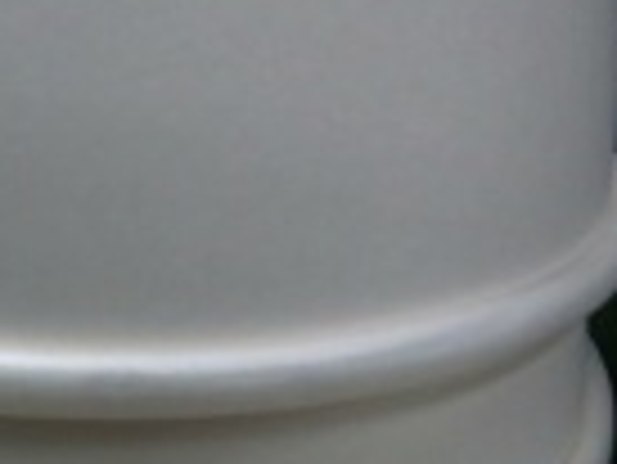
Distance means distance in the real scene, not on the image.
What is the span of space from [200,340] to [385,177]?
13mm

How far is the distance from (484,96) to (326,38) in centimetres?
1.1

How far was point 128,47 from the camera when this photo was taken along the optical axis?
47 mm

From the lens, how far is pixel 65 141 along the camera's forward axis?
1.88 inches

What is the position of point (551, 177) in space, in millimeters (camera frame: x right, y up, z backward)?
(14, 3, -63)

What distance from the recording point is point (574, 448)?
0.076m

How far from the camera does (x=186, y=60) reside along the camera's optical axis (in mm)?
48

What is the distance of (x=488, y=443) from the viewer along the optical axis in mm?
66

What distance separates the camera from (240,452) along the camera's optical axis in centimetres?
5.5

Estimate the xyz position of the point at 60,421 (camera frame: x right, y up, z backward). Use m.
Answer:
(-0.013, -0.010, -0.052)

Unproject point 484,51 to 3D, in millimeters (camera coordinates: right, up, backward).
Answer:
(9, 10, -56)

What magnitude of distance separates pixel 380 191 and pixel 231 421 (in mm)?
15

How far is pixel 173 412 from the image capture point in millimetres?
52

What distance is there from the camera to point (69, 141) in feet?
0.157

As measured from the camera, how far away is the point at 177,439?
5.4 cm

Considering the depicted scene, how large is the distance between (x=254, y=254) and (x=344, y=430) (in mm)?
13
